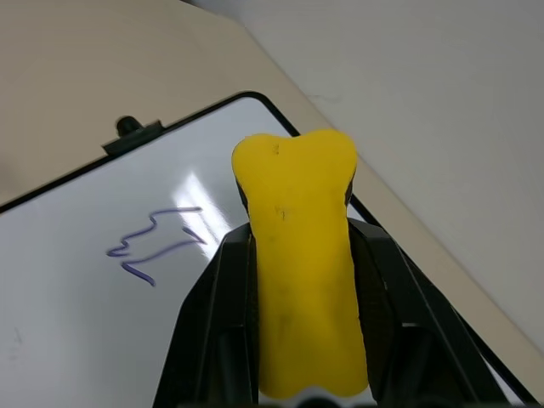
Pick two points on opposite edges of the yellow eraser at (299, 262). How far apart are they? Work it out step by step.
Actual span ≈ 6.4 cm
Endpoints: (293, 138), (306, 387)
Span in pixels = √((306 - 293)² + (387 - 138)²) = 249 px
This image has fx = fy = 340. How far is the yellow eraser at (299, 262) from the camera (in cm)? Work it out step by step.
Distance = focal length · actual span / span in pixels = 340 · 6.4 / 249 = 8.7 cm
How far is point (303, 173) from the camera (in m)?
0.092
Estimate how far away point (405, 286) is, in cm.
6.6
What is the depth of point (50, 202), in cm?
16.4
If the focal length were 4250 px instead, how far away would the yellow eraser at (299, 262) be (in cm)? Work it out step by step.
Distance = focal length · actual span / span in pixels = 4250 · 6.4 / 249 = 109.2 cm
